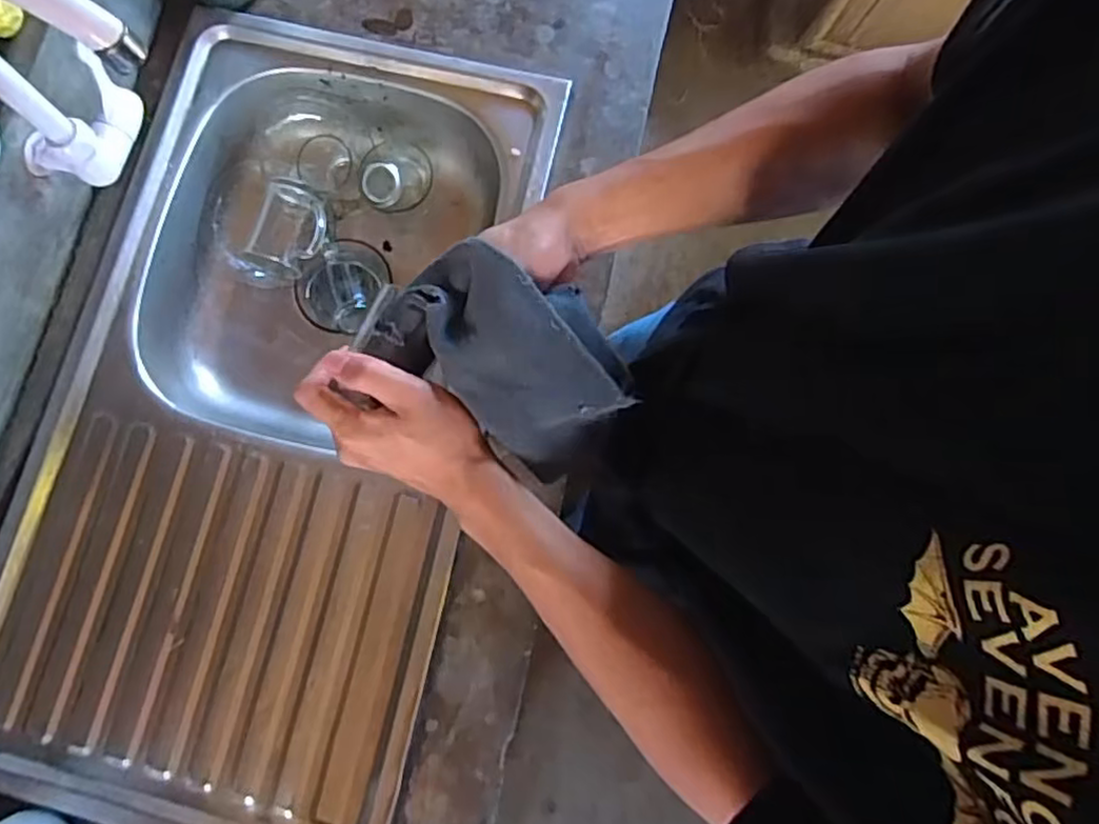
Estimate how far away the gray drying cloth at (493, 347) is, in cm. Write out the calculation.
Edge pixels: (383, 291), (597, 453)
Actual size ~ 16.9 cm
Apparent size = sqrt((597 - 383)**2 + (453 - 291)**2) = 268 px
Focal length ~ 700 px
Distance from the camera = focal length * actual size / apparent size = 700 * 16.9 / 268 = 44.1 cm
